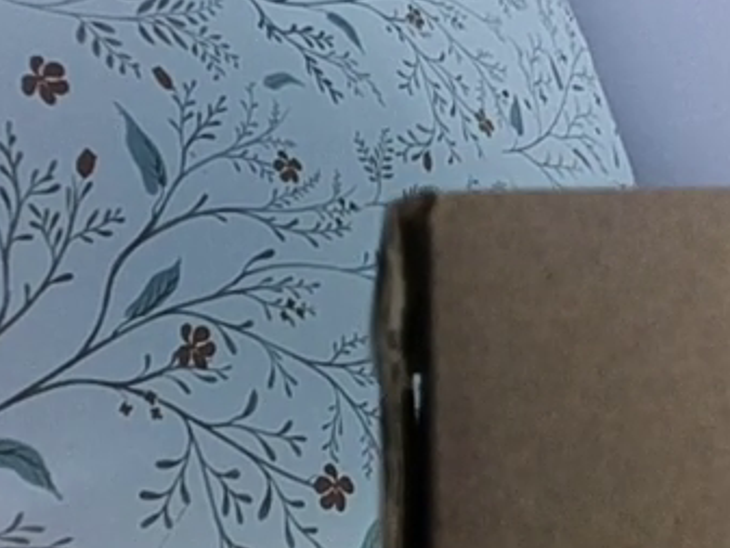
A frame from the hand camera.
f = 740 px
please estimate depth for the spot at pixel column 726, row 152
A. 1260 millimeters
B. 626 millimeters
B. 626 millimeters
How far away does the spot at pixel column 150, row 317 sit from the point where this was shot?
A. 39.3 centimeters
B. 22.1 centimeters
B. 22.1 centimeters
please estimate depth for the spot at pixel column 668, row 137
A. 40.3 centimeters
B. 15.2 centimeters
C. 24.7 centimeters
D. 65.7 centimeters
D. 65.7 centimeters
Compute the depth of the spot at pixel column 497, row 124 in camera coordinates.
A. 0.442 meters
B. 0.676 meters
A. 0.442 meters
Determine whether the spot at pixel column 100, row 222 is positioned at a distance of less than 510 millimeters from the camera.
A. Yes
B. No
A. Yes
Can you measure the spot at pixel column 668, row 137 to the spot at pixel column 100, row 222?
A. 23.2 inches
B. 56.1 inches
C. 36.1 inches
A. 23.2 inches
